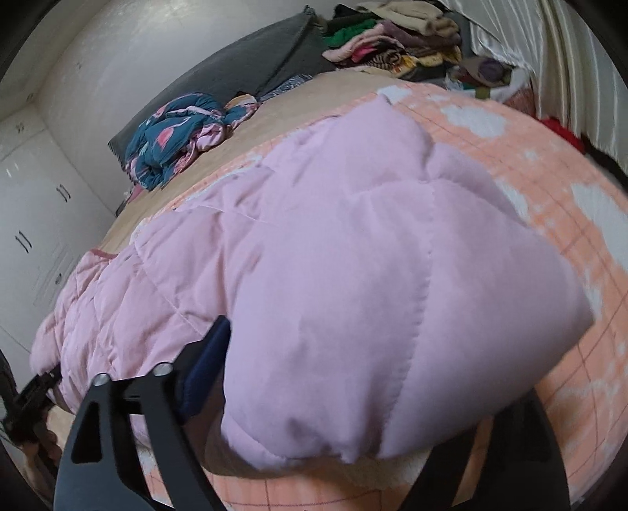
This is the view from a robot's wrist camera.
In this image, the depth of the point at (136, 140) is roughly 119.7 cm.
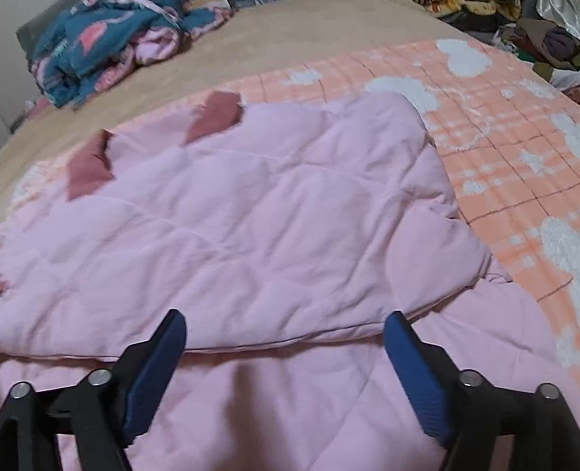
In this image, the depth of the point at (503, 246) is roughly 17.7 cm.
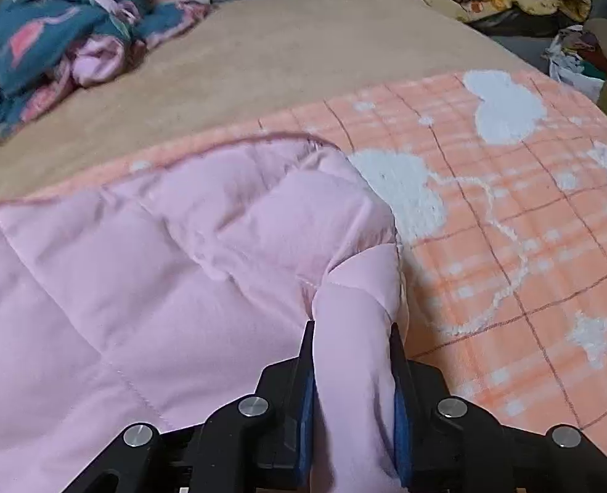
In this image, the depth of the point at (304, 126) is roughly 38.6 cm.
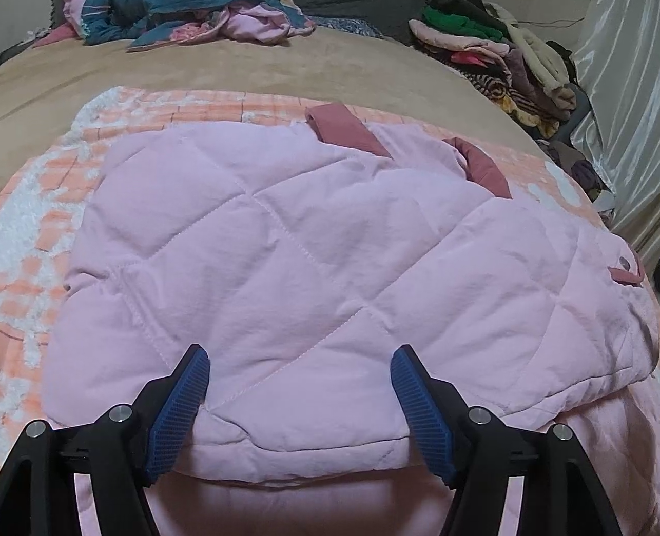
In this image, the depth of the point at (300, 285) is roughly 12.3 cm.
